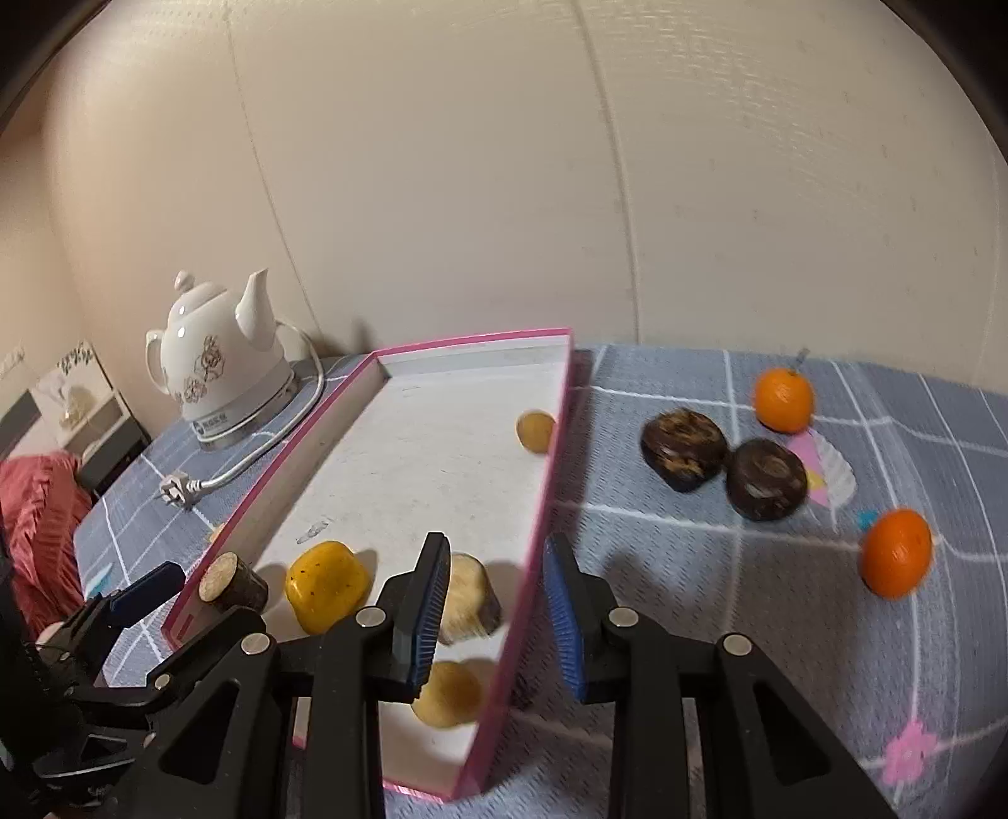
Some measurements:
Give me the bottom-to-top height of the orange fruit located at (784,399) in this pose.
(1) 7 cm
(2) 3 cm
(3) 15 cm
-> 2
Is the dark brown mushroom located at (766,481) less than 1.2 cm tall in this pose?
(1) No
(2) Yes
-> 1
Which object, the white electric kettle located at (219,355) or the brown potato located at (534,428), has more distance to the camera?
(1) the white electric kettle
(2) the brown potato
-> 1
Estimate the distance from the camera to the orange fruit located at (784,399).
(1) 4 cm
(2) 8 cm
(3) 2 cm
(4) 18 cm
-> 4
